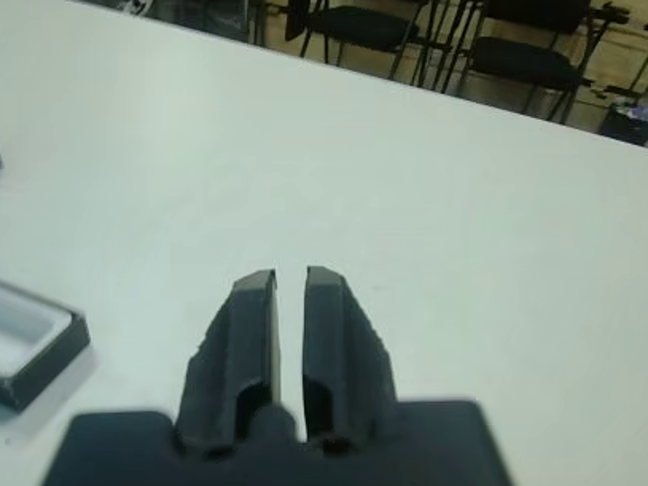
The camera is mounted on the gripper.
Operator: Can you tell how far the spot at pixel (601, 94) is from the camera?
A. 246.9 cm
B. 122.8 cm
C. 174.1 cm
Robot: A
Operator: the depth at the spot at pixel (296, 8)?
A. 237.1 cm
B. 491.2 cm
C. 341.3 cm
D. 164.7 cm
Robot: A
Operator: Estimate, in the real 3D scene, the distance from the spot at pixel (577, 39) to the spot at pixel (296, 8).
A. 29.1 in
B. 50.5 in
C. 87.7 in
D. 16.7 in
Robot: B
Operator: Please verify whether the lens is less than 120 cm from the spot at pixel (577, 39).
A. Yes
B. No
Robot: B
